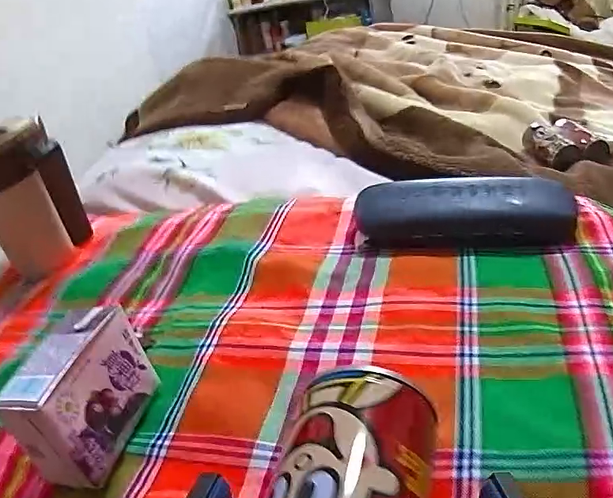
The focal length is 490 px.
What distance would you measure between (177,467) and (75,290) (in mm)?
210

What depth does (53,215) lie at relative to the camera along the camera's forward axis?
1.244 feet

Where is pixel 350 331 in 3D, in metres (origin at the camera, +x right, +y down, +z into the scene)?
(0.023, 0.042, 0.246)

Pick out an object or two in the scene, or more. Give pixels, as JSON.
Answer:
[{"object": "dark glasses case", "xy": [465, 214]}]

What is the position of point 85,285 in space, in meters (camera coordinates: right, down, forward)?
(-0.170, 0.021, 0.349)

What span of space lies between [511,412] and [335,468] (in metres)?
0.100

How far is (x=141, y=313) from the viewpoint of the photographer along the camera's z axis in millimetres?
300

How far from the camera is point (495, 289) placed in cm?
25.2

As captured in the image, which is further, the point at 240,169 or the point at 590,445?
the point at 240,169

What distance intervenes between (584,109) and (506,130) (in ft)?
0.806

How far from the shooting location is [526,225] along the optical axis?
0.284 meters

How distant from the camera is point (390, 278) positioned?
0.279 m

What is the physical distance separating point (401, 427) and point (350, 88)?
74.4 cm

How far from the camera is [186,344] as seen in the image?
0.858 ft

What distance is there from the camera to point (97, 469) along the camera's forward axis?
0.585 feet

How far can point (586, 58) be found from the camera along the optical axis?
3.808 ft

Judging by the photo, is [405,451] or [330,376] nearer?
[405,451]

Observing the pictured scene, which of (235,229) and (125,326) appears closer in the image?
(125,326)
